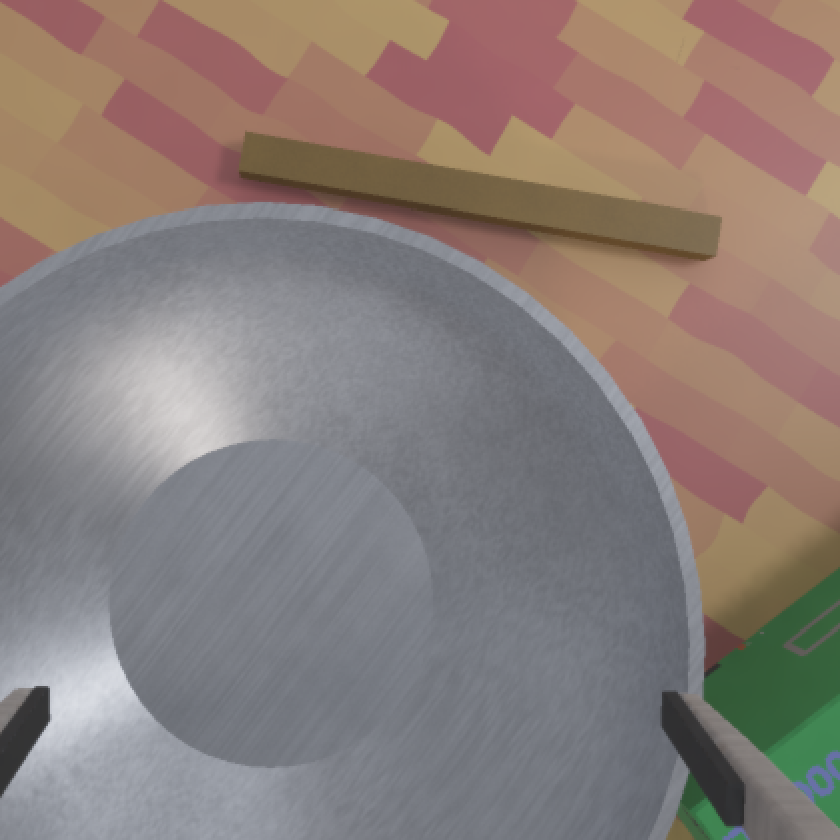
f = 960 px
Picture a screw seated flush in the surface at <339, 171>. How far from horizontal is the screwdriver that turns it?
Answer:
90°.
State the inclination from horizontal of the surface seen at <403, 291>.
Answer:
50°.
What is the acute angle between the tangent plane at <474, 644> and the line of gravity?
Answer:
58°.
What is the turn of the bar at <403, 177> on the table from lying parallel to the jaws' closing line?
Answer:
10°.
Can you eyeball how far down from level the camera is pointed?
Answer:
84°.
